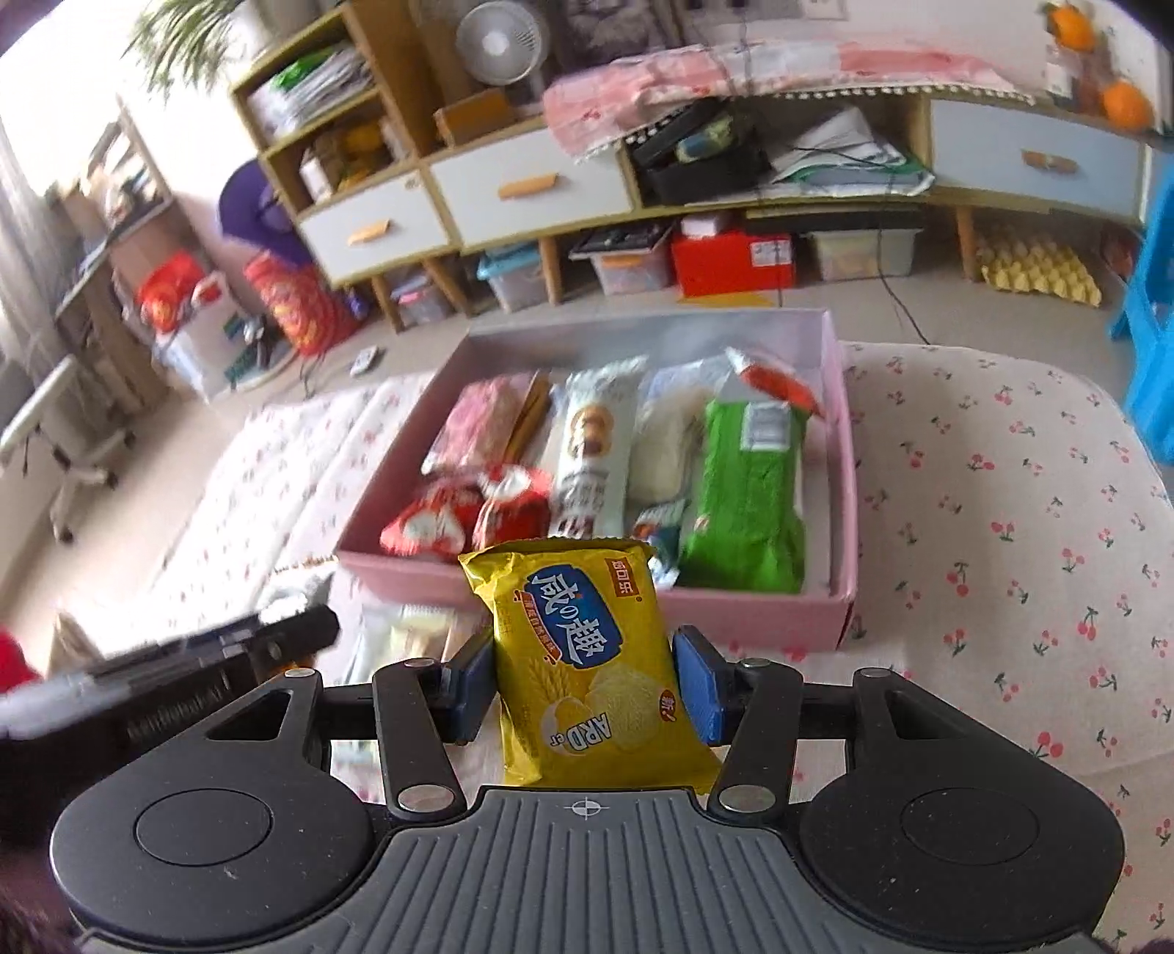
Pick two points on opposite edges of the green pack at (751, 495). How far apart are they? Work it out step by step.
Physical size ~ 4.3 cm
Edges: (694, 490), (794, 499)
Size in the image = sqrt((794 - 694)**2 + (499 - 490)**2) = 100 px
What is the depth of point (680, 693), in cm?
11.8
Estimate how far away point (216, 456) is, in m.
1.265
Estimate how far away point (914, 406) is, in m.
0.278
